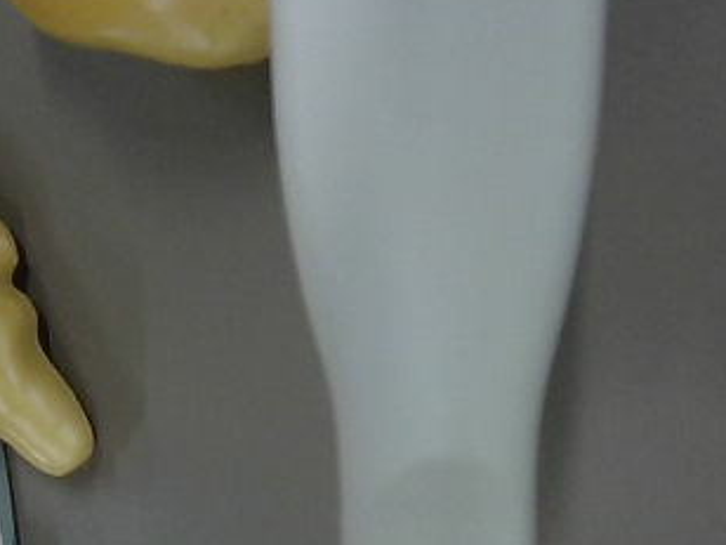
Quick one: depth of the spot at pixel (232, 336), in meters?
0.283 meters
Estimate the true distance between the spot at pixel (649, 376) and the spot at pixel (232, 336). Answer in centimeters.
10.7 centimeters
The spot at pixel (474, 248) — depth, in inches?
4.7 inches
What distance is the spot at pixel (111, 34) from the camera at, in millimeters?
229 millimeters
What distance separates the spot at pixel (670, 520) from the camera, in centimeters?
24.0 centimeters
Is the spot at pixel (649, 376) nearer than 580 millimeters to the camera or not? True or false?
true
